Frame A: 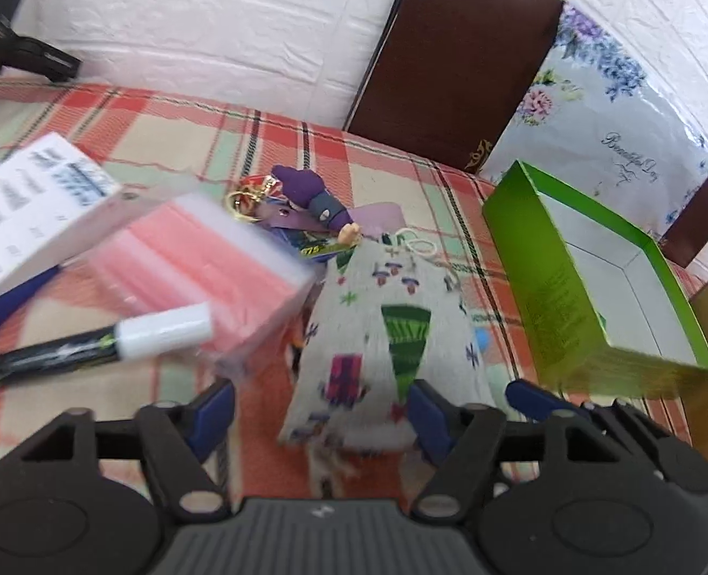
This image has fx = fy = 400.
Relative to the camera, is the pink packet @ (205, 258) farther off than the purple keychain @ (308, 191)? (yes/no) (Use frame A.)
no

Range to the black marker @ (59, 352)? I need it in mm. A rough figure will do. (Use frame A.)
133

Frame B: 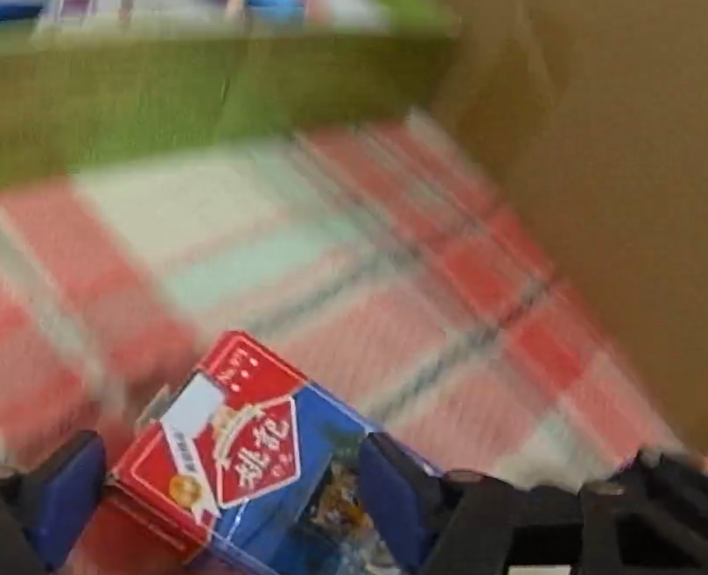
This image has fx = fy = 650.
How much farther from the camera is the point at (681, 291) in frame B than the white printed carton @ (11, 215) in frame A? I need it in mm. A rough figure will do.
130

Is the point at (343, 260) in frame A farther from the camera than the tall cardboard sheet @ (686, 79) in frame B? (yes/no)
no

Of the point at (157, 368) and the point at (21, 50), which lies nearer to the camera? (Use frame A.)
point at (157, 368)

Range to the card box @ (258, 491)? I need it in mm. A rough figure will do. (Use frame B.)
145

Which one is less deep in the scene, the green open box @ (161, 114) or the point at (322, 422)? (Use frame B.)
point at (322, 422)

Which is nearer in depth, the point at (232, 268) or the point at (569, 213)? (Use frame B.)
point at (232, 268)

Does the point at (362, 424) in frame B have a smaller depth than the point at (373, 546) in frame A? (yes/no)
no

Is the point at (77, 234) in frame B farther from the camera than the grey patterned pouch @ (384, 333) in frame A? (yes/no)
yes

